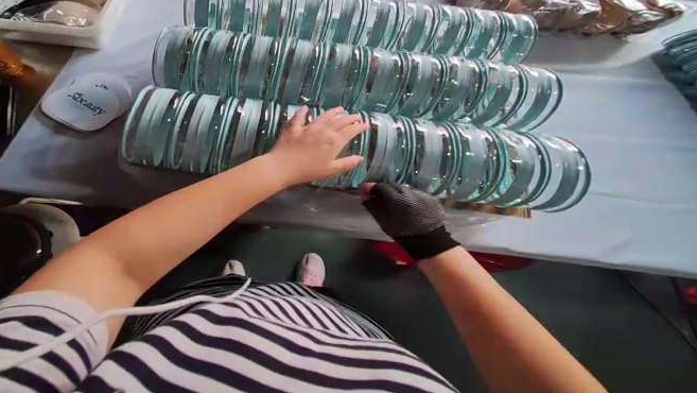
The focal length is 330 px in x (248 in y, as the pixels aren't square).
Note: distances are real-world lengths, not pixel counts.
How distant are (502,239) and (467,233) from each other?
0.115 meters

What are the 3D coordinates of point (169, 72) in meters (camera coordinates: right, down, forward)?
(-0.276, -0.248, 0.440)

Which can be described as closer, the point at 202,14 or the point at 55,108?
the point at 202,14

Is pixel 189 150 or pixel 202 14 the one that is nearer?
pixel 189 150

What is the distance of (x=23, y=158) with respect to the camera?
530 millimetres

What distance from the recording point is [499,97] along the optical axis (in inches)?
22.57

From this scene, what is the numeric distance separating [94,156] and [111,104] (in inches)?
5.93

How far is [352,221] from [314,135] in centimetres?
25.8

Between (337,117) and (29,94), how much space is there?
70.8 cm

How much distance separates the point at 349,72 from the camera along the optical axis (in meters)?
0.507

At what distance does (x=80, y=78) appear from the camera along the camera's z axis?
1.951 ft

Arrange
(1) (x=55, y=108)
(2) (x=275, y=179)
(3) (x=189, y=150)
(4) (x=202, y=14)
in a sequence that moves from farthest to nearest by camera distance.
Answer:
(1) (x=55, y=108) → (4) (x=202, y=14) → (3) (x=189, y=150) → (2) (x=275, y=179)

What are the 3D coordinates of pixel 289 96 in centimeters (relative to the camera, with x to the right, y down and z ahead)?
(-8.9, -20.3, 48.9)

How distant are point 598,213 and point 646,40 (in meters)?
0.740

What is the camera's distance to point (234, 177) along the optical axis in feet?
1.166

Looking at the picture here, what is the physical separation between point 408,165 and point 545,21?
85.2 cm

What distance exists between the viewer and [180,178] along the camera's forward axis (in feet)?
1.688

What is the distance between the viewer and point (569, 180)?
0.566 metres

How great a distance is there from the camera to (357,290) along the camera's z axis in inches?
71.46

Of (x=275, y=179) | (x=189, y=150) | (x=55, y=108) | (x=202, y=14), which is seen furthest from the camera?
(x=55, y=108)

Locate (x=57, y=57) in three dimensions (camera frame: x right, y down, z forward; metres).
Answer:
(-0.718, -0.434, 0.625)

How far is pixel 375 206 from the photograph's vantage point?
474 millimetres
